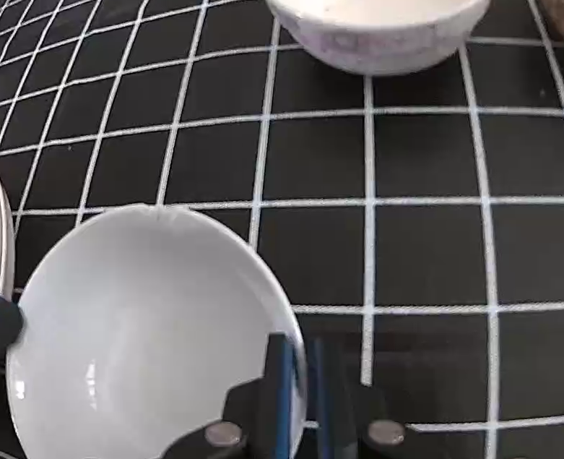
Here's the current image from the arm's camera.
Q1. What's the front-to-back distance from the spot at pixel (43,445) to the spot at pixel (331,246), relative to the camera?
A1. I'd say 58 mm.

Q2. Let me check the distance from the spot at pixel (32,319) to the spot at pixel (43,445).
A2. Estimated: 48 mm.

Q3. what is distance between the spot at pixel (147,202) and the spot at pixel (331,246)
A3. Roughly 97 mm.

